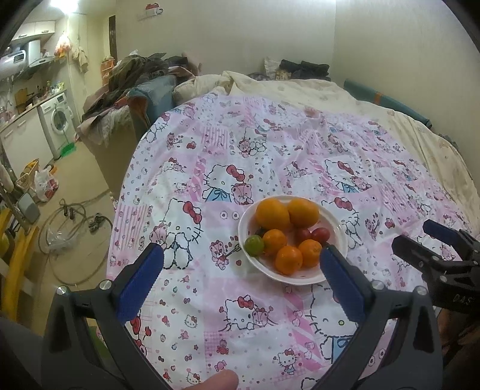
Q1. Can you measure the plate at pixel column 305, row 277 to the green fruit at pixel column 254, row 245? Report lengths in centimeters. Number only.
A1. 9.6

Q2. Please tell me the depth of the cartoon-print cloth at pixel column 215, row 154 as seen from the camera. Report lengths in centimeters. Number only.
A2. 49.6

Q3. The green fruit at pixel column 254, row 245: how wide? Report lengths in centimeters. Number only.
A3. 3.0

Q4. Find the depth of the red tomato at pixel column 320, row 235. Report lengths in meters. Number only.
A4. 0.302

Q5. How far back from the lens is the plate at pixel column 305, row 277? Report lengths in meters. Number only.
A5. 0.252

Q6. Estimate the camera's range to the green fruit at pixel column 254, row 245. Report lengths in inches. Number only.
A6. 10.5

